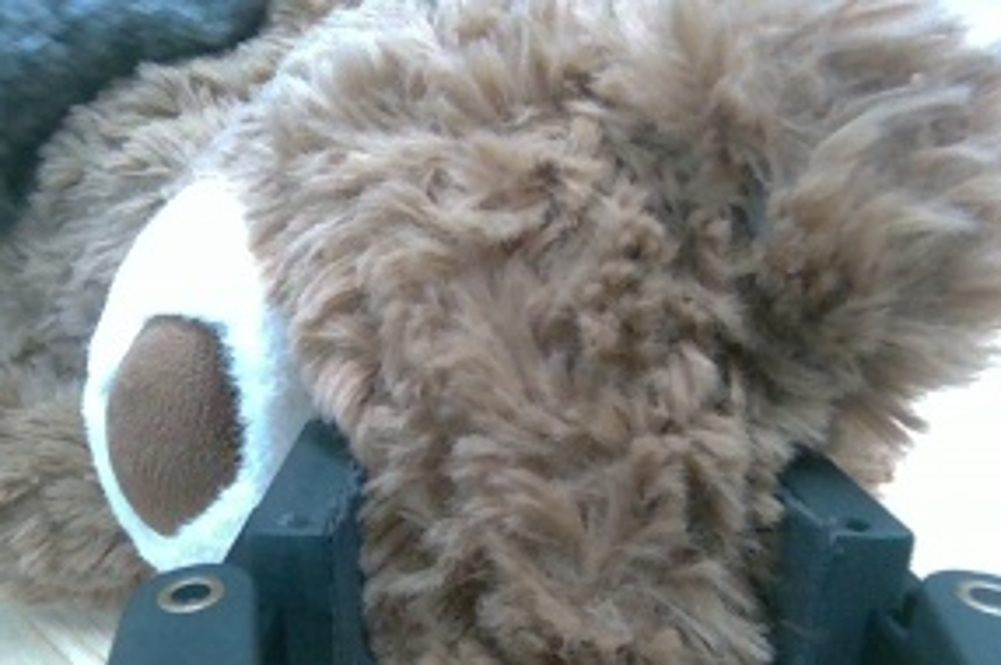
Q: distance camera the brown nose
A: About 3.7 inches
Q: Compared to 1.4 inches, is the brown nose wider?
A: No
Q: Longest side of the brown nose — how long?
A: About 1.1 inches
